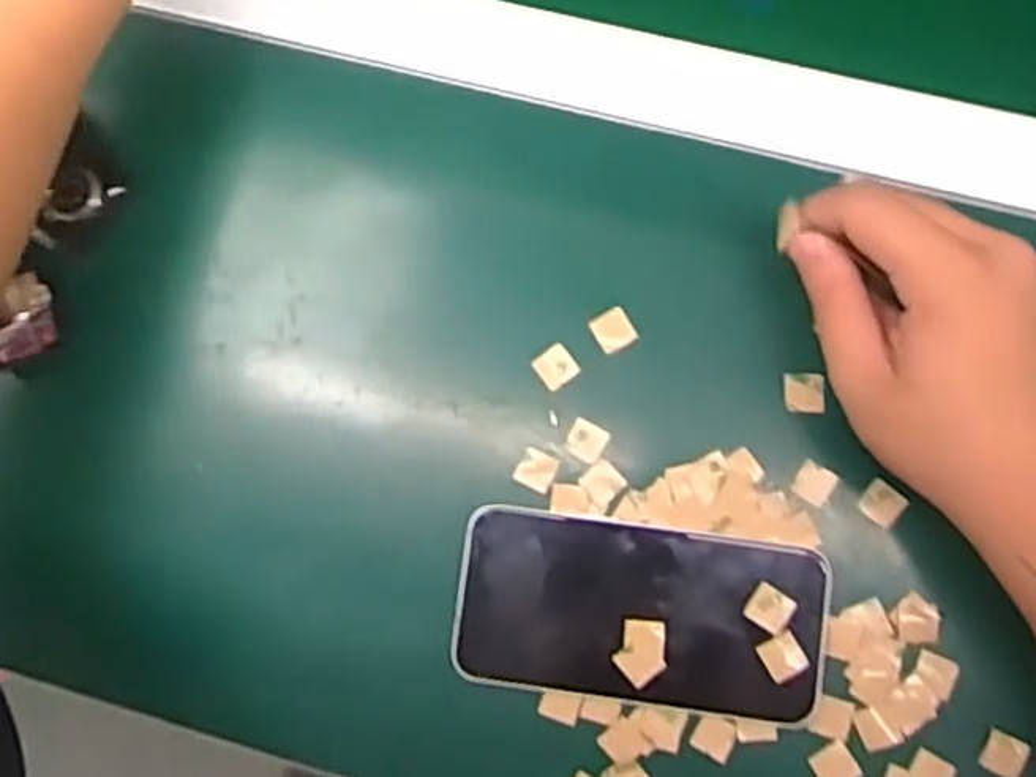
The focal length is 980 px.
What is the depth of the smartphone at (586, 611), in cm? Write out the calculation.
Edge pixels: (457, 588), (824, 640)
True span across the view ≈ 14.9 cm
Span in the image = √((824 − 457)² + (640 − 588)²) = 371 px
Depth = focal length × true span / span in the image = 980 × 14.9 / 371 = 39.4 cm
